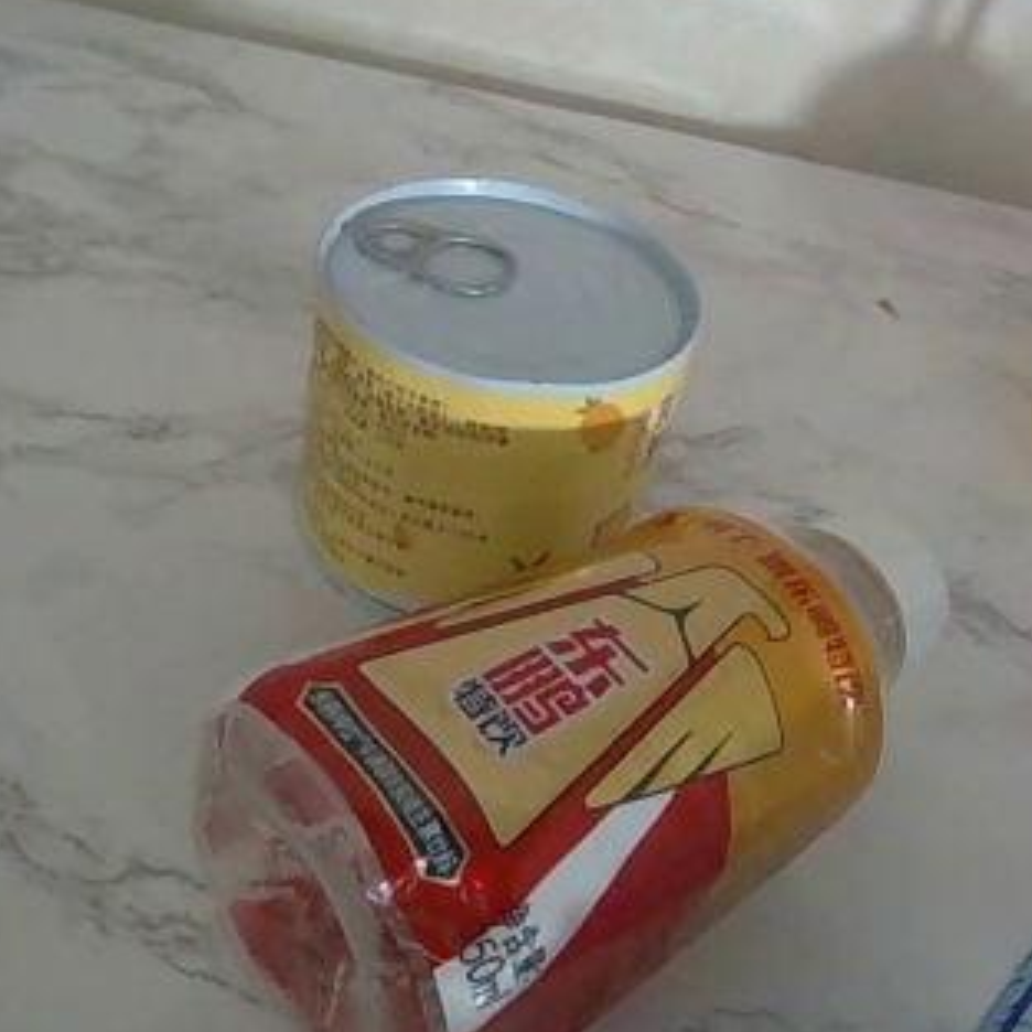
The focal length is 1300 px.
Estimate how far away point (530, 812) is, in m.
0.160
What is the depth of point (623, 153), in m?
0.443
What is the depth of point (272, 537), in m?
0.273
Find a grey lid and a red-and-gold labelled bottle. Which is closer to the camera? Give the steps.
Grey lid: pixel (494, 365), depth ≈ 22.8 cm
Red-and-gold labelled bottle: pixel (567, 778), depth ≈ 16.5 cm
Compare the depths: 16.5 < 22.8
Closer to the camera: red-and-gold labelled bottle
